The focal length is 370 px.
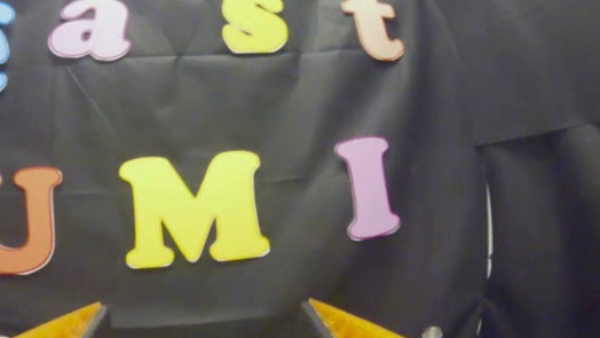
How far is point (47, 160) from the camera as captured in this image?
2.411 feet

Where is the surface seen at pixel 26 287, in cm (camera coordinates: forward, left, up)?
(65.6, 62.8, -33.8)

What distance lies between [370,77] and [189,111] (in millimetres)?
547

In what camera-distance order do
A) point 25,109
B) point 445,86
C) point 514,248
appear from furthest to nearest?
point 445,86
point 514,248
point 25,109

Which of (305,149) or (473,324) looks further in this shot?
(473,324)

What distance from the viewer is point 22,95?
28.57 inches

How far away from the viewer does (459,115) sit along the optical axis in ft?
3.756

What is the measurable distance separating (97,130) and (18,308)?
56.5cm

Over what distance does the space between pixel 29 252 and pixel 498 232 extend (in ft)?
4.464

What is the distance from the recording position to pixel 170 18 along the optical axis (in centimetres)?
89.2

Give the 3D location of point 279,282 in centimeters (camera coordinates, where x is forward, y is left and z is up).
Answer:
(86.8, 3.9, -31.8)

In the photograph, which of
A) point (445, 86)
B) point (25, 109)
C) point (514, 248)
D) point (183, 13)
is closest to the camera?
point (25, 109)

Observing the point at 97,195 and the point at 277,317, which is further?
the point at 277,317

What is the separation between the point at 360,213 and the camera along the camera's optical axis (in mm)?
960

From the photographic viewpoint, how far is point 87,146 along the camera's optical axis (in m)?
0.780

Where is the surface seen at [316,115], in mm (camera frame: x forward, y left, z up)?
(977, -48, 163)

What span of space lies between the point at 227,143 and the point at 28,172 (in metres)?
0.511

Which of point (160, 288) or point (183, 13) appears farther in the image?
point (183, 13)

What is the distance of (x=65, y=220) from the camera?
0.727 meters

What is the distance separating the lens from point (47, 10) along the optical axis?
77.5 cm

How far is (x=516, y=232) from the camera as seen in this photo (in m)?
1.014

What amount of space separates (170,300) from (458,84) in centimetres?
116.5

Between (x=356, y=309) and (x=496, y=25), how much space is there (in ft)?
3.619
